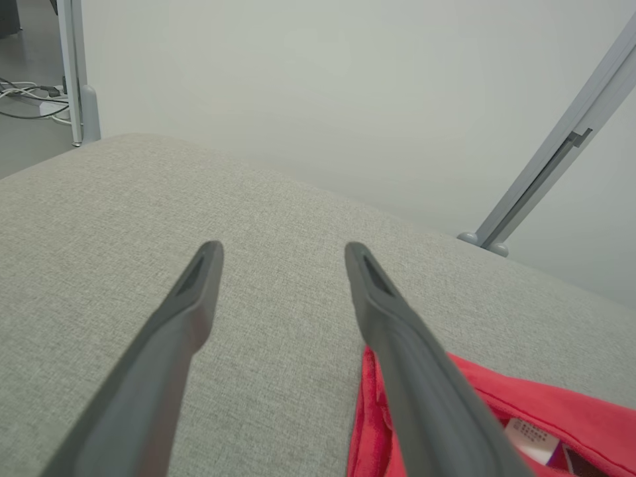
### Between point (x=456, y=61) and point (x=446, y=230), what's the distance?
1: 58.1 cm
2: 19.6 cm
3: 99.9 cm
4: 33.7 cm
4

### So how far away from us is point (x=172, y=334) in this picture?
1: 6.9 cm
2: 12.4 cm
3: 40.8 cm
4: 22.5 cm
1

### Please tell me the depth of point (x=531, y=317) as seen from the camera.
1: 20.0 cm
2: 53.5 cm
3: 32.7 cm
4: 12.2 cm
3

